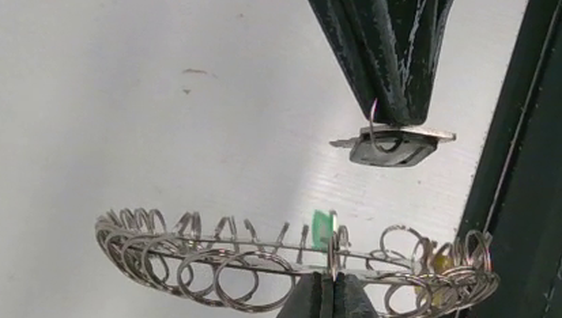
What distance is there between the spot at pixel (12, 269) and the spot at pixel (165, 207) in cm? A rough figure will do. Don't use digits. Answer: Twelve centimetres.
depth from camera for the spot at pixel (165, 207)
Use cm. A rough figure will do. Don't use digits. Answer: Forty-five centimetres.
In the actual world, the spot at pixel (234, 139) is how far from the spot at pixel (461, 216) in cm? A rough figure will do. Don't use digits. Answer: Nineteen centimetres.
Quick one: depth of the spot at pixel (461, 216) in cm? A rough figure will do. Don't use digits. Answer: Forty-five centimetres.
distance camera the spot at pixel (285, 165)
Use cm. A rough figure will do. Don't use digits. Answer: Forty-five centimetres.
